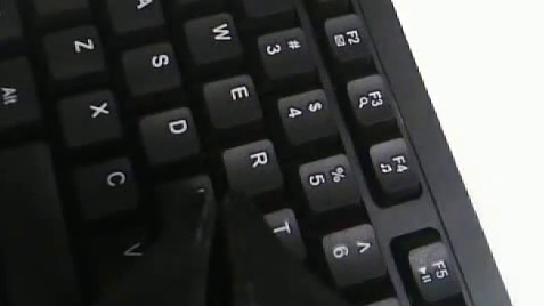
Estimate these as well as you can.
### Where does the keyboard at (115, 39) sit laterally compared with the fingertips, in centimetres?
2.6 centimetres left

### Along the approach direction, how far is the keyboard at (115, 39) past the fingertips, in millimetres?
about 52 millimetres

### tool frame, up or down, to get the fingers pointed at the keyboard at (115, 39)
up

